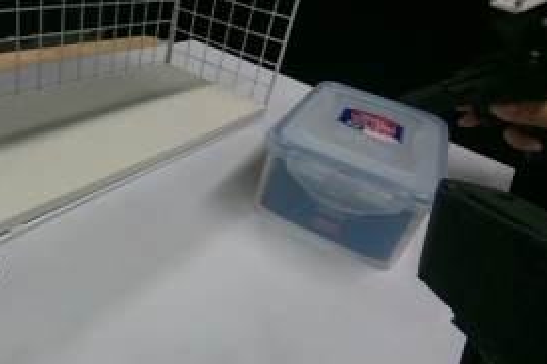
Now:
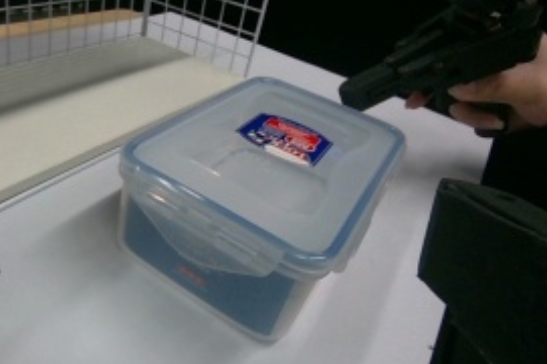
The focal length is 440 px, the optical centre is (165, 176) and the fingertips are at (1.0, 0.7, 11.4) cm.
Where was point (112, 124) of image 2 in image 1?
[137, 148]
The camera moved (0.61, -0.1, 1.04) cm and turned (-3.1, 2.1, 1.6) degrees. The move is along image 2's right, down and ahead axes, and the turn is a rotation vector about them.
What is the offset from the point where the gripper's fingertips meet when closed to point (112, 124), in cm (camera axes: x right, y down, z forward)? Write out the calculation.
In image 1: (137, 148)
Lens distortion: small
With the camera's turn undone = (137, 148) rotated by (3.1, -2.1, -1.6) degrees = (119, 125)
Disparity in x = 119 - 112 = 7 px, too small to triangulate
Depth by eye ≈ 36.4 cm
Right of the camera = (x - centre x) * depth / focal length = (112 - 165) * 36.4 / 440 = -4.4 cm
Down from the camera = (y - centre y) * depth / focal length = (124 - 176) * 36.4 / 440 = -4.3 cm
Offset = (right, down, depth) - fingertips = (-4.4, -4.3, 36.4) - (1.0, 0.7, 11.4) = (-5.4, -5.0, 25.0) cm
Would the fingertips close on that exact spot? no
